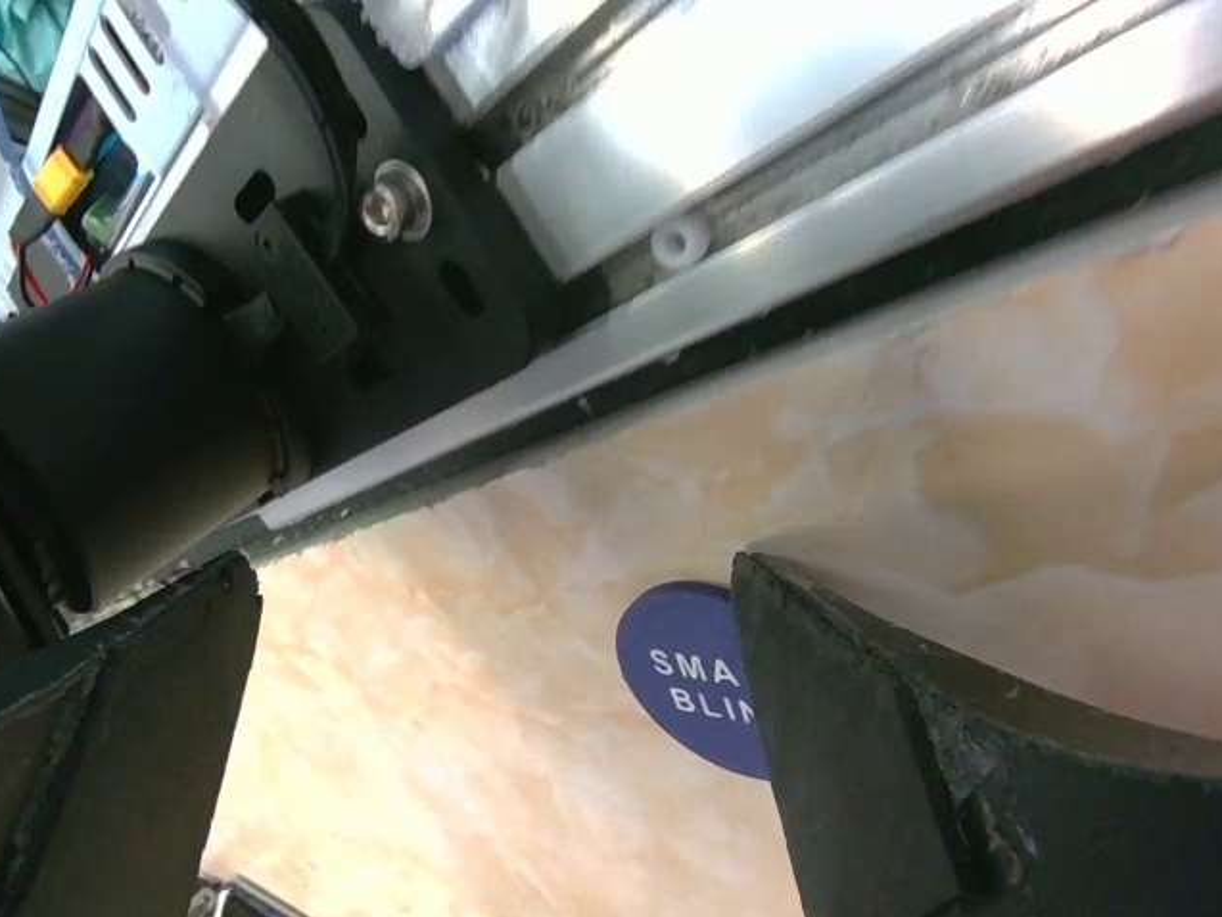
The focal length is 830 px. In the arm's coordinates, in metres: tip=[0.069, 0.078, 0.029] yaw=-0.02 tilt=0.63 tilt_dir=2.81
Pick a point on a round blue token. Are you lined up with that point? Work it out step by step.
Round blue token: pixel (680, 657)
Spot straight below the gripper: (572, 484)
Error right in the picture: about 0.030 m
Error up in the picture: about -0.030 m
Picture right, in the arm's axes = (cos(yaw), sin(yaw)) = (cos(-0.02), sin(-0.02)) = (1.000, -0.020)
Picture up, in the arm's axes = (-sin(yaw), cos(yaw)) = (0.020, 1.000)
Move = error right * picture right + error up * picture up = 0.030 * (1.000, -0.020) + (-0.030) * (0.020, 1.000) = (0.029, -0.031) m
Target = tip + move = (0.069, 0.078) + (0.029, -0.031) = (0.098, 0.047) m
Length of the move = sqrt(0.029^2 + (-0.031)^2) = 0.042 m
Lined up (within 0.02 m)? 0.042 >= 0.02, so no
